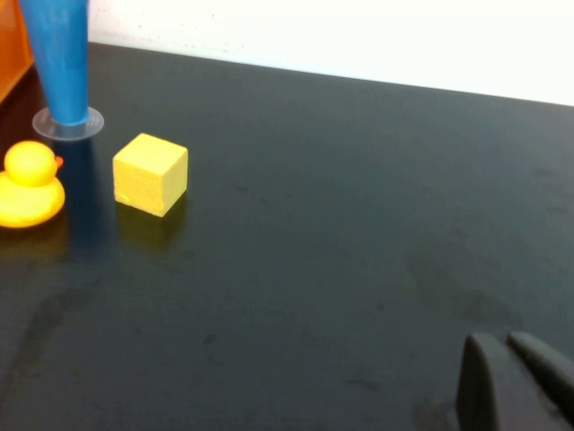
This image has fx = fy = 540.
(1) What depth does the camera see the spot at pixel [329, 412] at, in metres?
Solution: The spot at pixel [329, 412] appears at a camera distance of 0.313 m.
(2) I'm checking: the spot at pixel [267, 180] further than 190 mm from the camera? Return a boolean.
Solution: true
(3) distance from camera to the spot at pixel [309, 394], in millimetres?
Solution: The spot at pixel [309, 394] appears at a camera distance of 320 mm.
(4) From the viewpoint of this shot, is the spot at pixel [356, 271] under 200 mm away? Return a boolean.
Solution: false
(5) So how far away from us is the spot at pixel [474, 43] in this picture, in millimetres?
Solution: The distance between the lens and the spot at pixel [474, 43] is 620 mm.
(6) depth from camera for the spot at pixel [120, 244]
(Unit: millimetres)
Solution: Relative to the camera, the spot at pixel [120, 244] sits at a depth of 386 mm.
